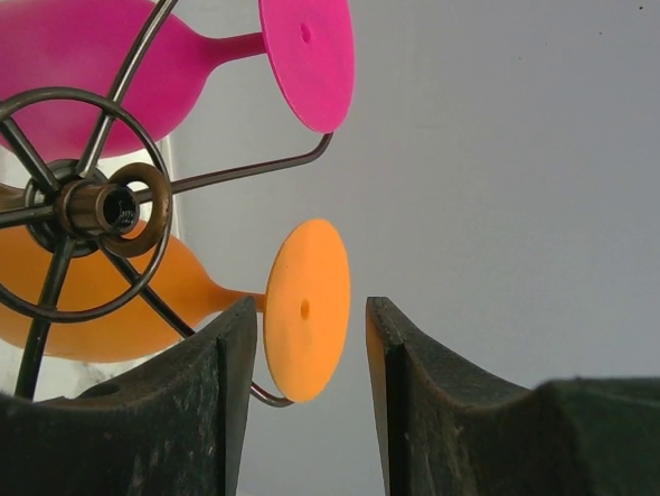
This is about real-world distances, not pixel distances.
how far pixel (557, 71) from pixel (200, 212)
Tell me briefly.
Approximately 43.3 centimeters.
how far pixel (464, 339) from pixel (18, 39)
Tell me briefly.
Approximately 44.4 centimeters.
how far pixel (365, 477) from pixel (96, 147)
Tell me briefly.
Approximately 57.5 centimeters.
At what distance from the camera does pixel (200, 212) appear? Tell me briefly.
About 57.9 centimeters.
